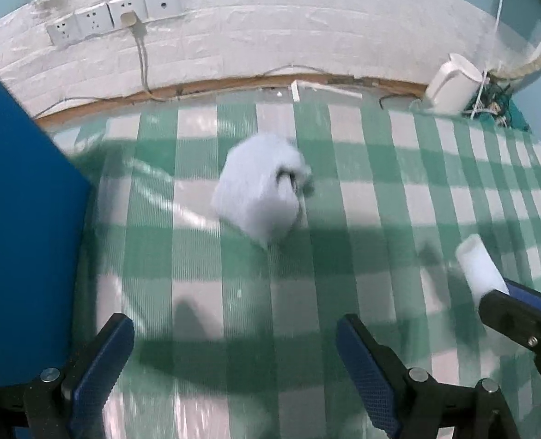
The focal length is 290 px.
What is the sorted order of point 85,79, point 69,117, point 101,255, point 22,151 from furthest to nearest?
point 69,117 > point 85,79 > point 101,255 > point 22,151

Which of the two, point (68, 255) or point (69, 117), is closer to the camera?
point (68, 255)

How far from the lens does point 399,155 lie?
0.226m

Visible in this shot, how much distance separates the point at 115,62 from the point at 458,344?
0.855 meters

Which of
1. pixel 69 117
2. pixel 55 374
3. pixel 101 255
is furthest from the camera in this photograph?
pixel 69 117

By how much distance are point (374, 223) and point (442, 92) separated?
73.5 cm

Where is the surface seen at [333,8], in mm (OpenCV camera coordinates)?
(180, -538, 564)

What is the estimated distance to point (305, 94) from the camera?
0.770 m

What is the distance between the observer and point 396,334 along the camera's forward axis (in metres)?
0.173

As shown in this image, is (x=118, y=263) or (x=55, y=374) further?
(x=118, y=263)

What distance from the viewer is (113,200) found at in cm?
16.5

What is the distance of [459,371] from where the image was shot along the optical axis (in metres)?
0.166

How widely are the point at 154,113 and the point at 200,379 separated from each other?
19.1 cm

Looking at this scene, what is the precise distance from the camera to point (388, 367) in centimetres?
7.4

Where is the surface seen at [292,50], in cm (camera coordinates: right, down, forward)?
(7.4, -46.5, 68.2)

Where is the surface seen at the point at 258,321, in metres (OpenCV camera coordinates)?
(-0.007, 0.060, 0.161)

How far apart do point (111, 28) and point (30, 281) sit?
0.683 m

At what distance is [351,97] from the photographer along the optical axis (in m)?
0.795

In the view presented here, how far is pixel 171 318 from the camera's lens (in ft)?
0.486

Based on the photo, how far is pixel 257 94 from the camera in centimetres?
75.3

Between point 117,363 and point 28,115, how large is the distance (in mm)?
121

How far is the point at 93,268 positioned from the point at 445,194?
28.5 cm

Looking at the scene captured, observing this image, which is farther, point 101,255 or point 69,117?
point 69,117
